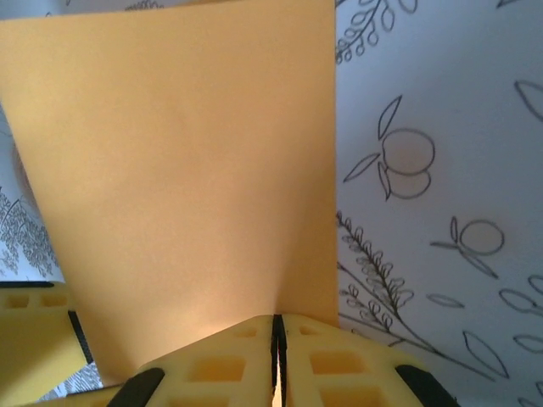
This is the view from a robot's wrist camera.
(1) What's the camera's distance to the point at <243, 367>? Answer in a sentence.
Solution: It's about 7.0 centimetres away.
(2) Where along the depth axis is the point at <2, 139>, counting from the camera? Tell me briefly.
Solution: About 15.5 centimetres.
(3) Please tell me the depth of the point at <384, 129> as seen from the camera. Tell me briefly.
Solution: About 6.2 centimetres.
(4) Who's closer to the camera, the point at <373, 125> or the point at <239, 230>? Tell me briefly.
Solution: the point at <373, 125>
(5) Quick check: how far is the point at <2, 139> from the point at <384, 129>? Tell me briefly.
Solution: 17.7 centimetres or so.
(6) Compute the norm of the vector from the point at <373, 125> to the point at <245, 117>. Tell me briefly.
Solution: Somewhere around 2.8 centimetres.
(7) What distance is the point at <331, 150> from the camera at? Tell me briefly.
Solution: About 6.9 centimetres from the camera.
